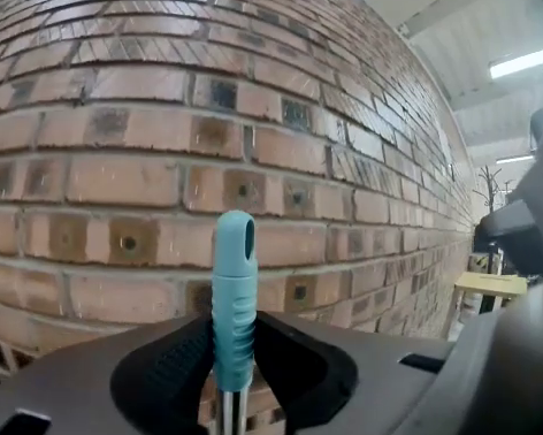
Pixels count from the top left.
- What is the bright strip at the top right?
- A ceiling light.
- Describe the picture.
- A gripper with black fingers holds a tool with a teal handle in front of a brick wall, with ceiling lights at the right.
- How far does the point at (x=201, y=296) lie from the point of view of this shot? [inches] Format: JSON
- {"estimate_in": 6.2}
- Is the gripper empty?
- No, it's holding something.
